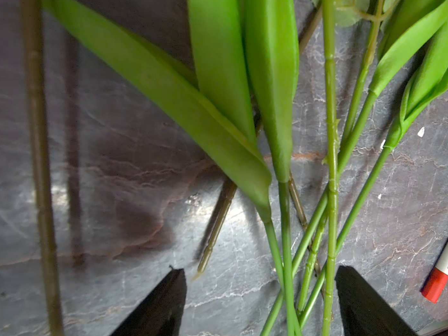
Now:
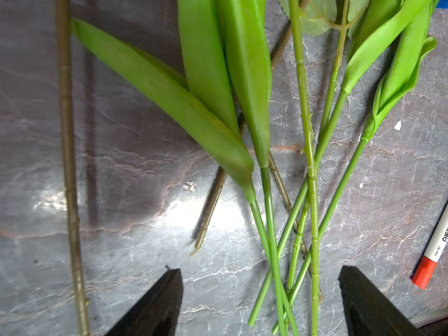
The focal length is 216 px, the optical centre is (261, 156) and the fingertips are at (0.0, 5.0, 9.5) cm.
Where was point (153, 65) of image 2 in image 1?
[153, 55]
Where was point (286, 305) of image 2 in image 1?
[297, 327]
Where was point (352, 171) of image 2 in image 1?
[373, 181]
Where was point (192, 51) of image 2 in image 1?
[203, 38]
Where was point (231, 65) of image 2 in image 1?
[252, 58]
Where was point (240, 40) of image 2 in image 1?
[268, 25]
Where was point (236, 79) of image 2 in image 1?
[256, 75]
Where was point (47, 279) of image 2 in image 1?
[18, 314]
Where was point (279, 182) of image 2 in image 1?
[294, 195]
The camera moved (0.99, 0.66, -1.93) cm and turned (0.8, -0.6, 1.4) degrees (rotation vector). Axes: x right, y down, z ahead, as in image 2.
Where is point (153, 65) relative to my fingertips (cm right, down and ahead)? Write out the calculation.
In image 1: (153, 55)
Lens distortion: small
Without the rotation = (153, 55) rotated by (-0.8, 0.6, -1.4) degrees = (154, 62)
Parallax in y = 62 - 65 = -3 px, too small to triangulate
Depth by eye ~ 8.6 cm
Right of the camera ~ -4.3 cm
Down from the camera ~ -3.4 cm
From the fingertips = (right, down, depth) - fingertips = (-4.3, -3.4, 8.6) - (0.0, 5.0, 9.5) = (-4.3, -8.4, -0.9) cm
Would closing now pinch that exact spot? no
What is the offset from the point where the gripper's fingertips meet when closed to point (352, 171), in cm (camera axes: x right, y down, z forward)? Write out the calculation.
In image 1: (373, 181)
Lens distortion: small
Without the rotation = (373, 181) rotated by (-0.8, 0.6, -1.4) degrees = (377, 181)
Parallax in x = 377 - 352 = 25 px
Pixels from centre = 377 - 261 = 116 px
Depth = (focal length * move right - pixels from centre * move ahead) / parallax = (216 * 0.99 - 116 * (-1.93)) / 25 = (213.84 - (-223.88)) / 25 = 437.72 / 25 = 17.5 cm
Right of the camera = (x - centre x) * depth / focal length = (352 - 261) * 17.5 / 216 = 7.4 cm
Down from the camera = (y - centre y) * depth / focal length = (171 - 156) * 17.5 / 216 = 1.2 cm
From the fingertips = (right, down, depth) - fingertips = (7.4, 1.2, 17.5) - (0.0, 5.0, 9.5) = (7.4, -3.8, 8.0) cm
Would closing now pinch that exact spot? no
